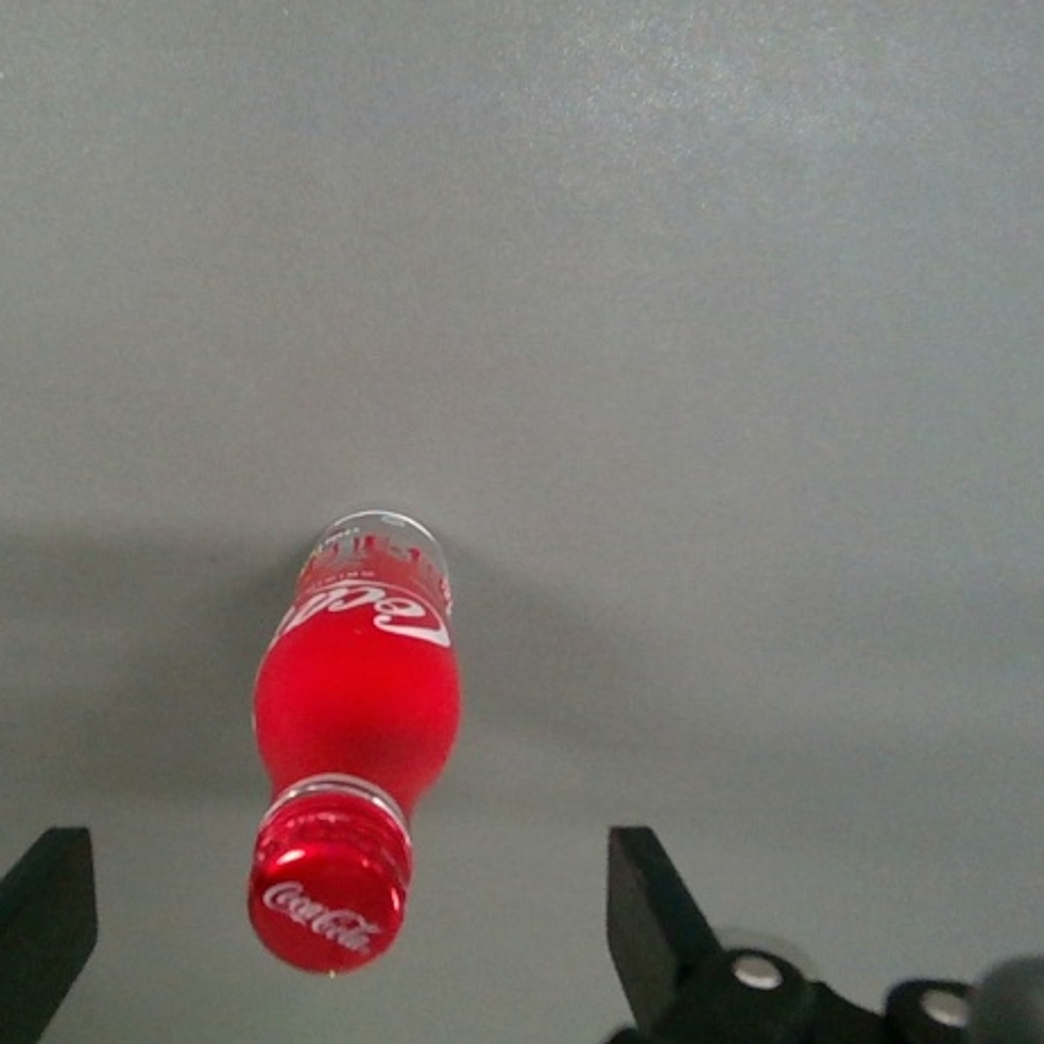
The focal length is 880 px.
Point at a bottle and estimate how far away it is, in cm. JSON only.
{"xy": [356, 689], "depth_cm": 17.1}
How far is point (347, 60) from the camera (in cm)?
27.4
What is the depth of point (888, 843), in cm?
34.3
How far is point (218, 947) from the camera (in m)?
0.357
